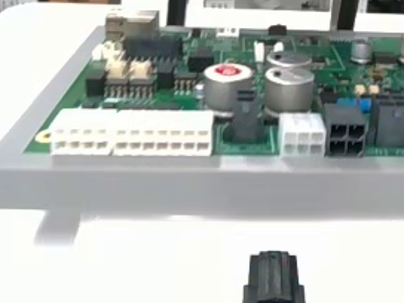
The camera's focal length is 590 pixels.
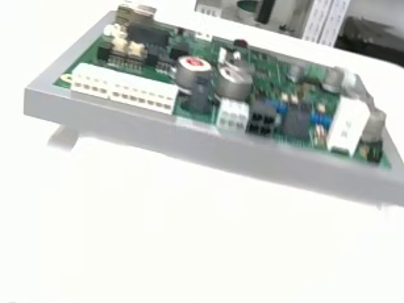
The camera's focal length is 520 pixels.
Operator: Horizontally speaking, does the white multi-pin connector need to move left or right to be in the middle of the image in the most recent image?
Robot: right
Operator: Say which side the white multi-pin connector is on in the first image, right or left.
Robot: right
